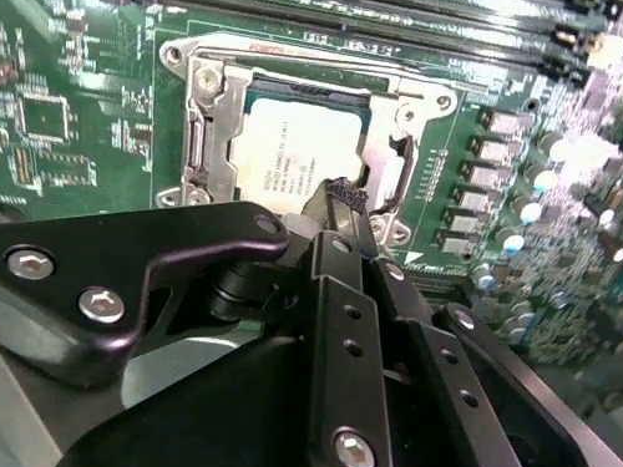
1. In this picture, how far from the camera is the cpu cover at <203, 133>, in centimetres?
17.2
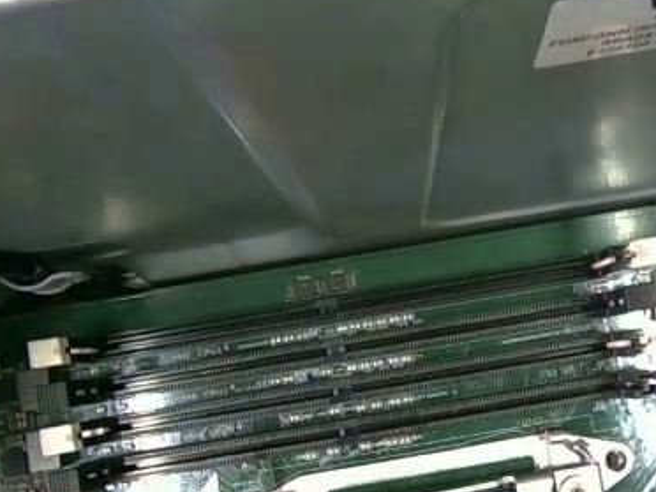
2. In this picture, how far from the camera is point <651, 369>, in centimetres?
15.6
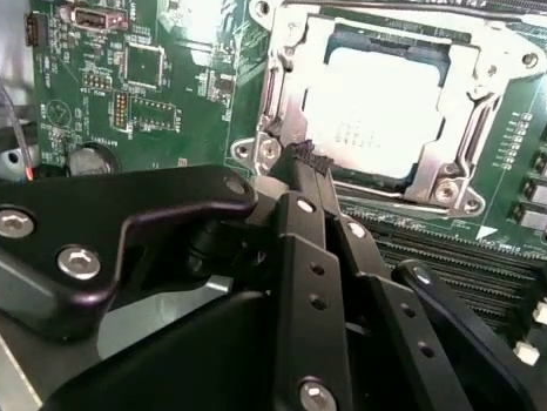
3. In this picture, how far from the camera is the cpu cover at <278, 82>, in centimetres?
17.1
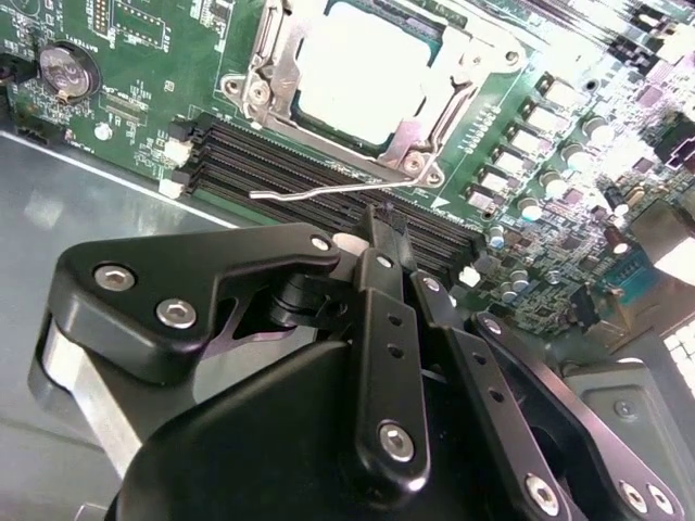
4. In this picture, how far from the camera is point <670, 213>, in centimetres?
17.5
